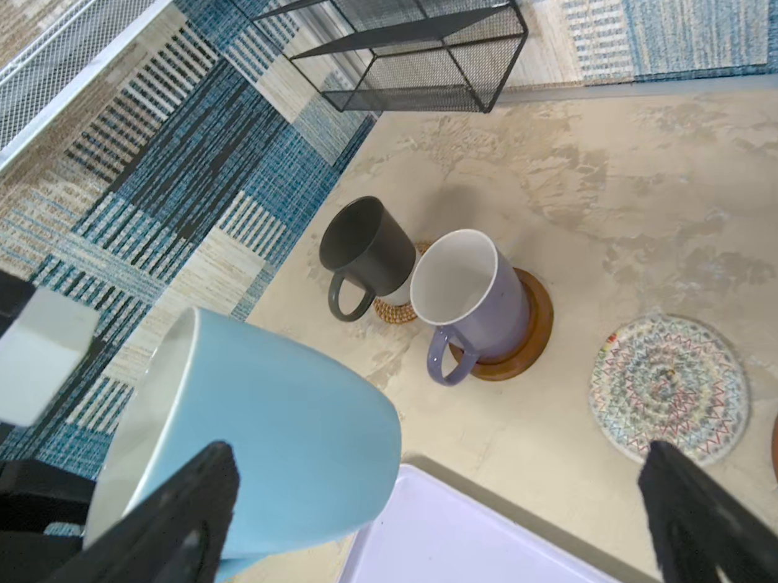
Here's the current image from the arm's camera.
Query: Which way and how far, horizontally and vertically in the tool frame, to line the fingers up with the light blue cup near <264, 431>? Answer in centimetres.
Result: The sideways and vertical offset from the gripper's axis to the light blue cup near <264, 431> is 6.2 centimetres left and 4.2 centimetres down.
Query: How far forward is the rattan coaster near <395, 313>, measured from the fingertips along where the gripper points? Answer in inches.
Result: Roughly 13.6 inches.
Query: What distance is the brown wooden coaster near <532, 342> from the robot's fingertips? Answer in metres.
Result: Something like 0.303 metres.
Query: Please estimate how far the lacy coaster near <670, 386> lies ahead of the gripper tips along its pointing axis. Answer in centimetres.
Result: I'd say 16.5 centimetres.
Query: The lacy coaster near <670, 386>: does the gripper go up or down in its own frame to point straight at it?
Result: In gripper coordinates, the vertical direction toward the lacy coaster near <670, 386> is down.
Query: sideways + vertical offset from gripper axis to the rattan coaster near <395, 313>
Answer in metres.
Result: The alignment correction needed for the rattan coaster near <395, 313> in the gripper frame is 0.047 metres left and 0.220 metres down.
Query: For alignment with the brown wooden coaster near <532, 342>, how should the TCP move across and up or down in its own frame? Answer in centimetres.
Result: Move the gripper 8.9 centimetres right and 16.9 centimetres down.
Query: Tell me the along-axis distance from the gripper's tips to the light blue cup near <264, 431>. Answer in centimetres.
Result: 4.4 centimetres ahead.
